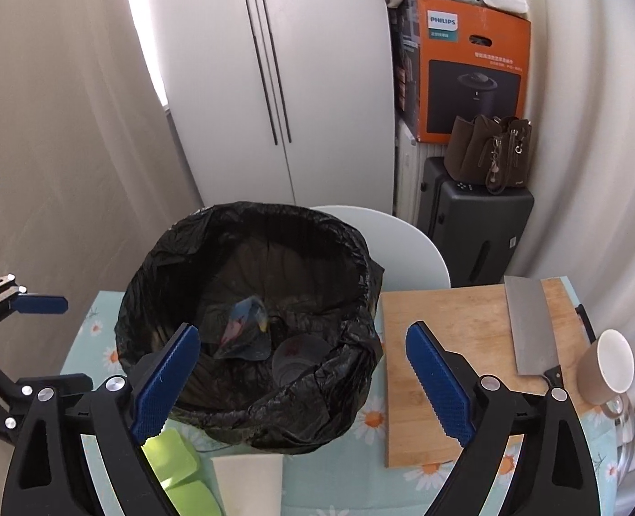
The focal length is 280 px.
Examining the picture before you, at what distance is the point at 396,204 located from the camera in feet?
4.590

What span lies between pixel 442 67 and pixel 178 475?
1.112 meters

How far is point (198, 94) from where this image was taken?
98.3 cm

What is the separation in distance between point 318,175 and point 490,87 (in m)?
0.865

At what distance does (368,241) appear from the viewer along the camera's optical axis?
473 mm

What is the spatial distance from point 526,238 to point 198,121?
1455 mm

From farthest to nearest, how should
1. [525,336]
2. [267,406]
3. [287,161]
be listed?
[287,161], [525,336], [267,406]

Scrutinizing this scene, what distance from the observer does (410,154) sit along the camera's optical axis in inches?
40.47

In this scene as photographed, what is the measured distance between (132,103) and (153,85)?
187 millimetres

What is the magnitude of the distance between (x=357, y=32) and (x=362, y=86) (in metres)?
0.237

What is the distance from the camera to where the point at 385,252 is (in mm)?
463

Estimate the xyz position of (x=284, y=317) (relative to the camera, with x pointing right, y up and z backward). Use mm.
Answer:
(-46, -85, -391)

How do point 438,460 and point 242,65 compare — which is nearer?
point 438,460

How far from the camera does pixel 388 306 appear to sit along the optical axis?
0.390 metres

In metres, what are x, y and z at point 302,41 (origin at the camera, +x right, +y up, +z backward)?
(-0.041, 0.834, -0.841)

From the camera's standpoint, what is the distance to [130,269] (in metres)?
0.840

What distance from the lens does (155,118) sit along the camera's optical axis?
93.6 cm

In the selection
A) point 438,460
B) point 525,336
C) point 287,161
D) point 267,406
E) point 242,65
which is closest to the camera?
point 267,406

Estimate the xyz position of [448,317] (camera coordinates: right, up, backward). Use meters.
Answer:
(0.187, -0.085, -0.363)

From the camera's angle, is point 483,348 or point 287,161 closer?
point 483,348

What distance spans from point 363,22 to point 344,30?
0.277 ft

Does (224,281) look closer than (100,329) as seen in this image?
Yes

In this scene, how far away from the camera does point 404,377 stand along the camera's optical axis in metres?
0.314
